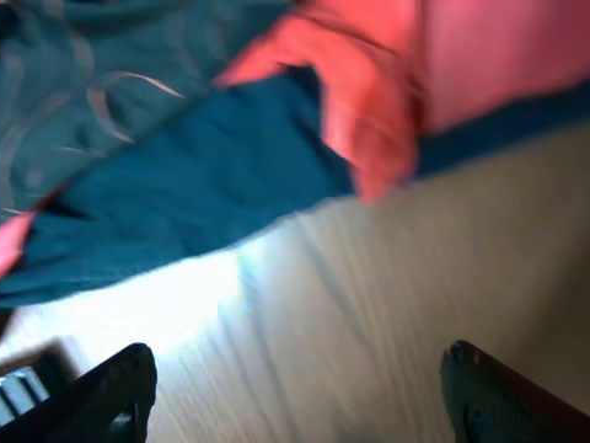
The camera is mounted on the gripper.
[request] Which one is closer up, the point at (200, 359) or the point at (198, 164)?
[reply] The point at (200, 359) and the point at (198, 164) differ in depth, and the closer of them is the point at (198, 164).
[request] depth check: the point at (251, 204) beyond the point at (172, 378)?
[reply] no
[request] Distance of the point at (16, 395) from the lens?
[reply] The point at (16, 395) has a depth from the camera of 0.263 metres.
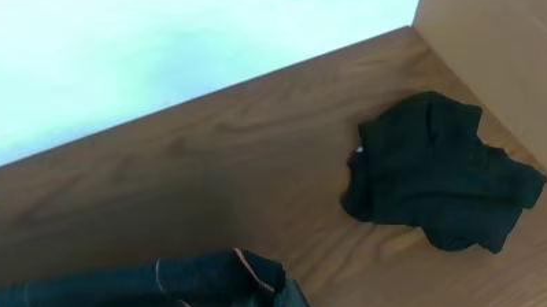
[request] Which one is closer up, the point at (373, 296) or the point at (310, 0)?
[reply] The point at (373, 296) and the point at (310, 0) differ in depth, and the closer of them is the point at (373, 296).
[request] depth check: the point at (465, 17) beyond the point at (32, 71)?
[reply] yes
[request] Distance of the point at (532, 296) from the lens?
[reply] The point at (532, 296) has a depth from the camera of 0.524 metres.
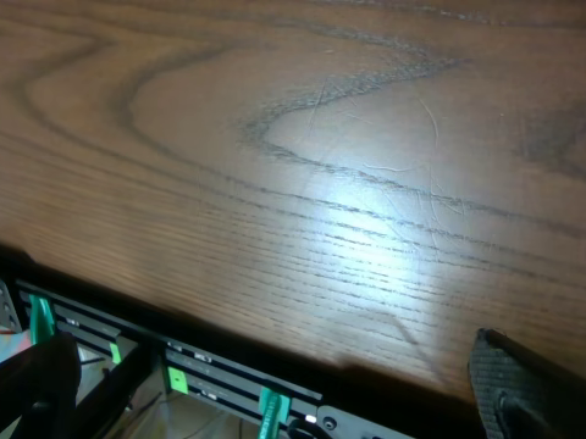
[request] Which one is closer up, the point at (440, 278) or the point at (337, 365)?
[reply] The point at (440, 278) and the point at (337, 365) differ in depth, and the closer of them is the point at (440, 278).
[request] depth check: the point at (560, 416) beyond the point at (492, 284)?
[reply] no
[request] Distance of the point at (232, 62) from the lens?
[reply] The point at (232, 62) has a depth from the camera of 0.208 metres.
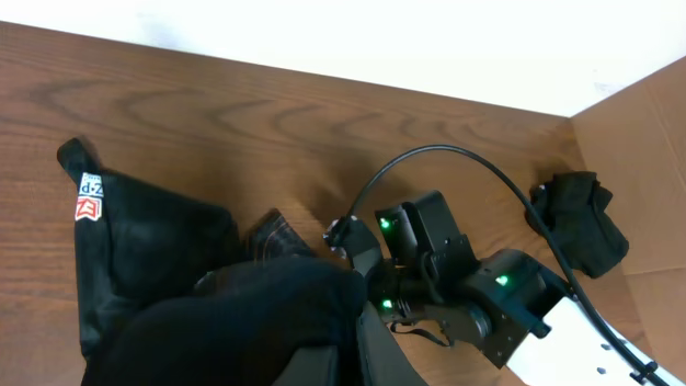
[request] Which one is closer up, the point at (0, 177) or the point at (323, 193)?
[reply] The point at (0, 177) and the point at (323, 193) differ in depth, and the closer of them is the point at (0, 177).
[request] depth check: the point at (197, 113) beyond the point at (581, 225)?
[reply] no
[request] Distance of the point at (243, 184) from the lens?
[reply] The point at (243, 184) has a depth from the camera of 0.502 metres.
